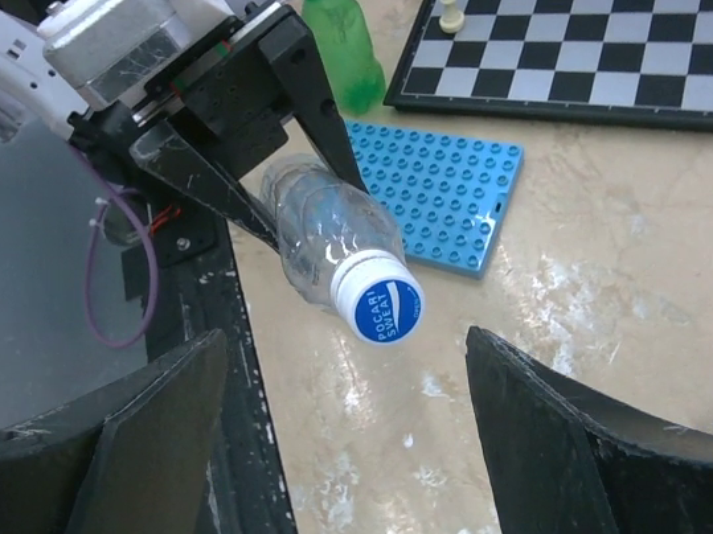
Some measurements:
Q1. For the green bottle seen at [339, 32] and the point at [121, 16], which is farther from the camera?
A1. green bottle seen at [339, 32]

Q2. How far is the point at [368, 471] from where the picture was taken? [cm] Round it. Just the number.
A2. 40

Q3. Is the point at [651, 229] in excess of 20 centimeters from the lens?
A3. Yes.

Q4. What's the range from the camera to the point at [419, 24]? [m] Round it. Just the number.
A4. 0.56

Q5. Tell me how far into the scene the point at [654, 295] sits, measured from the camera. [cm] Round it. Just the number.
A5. 39

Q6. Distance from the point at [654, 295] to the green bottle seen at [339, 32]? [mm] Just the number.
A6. 344

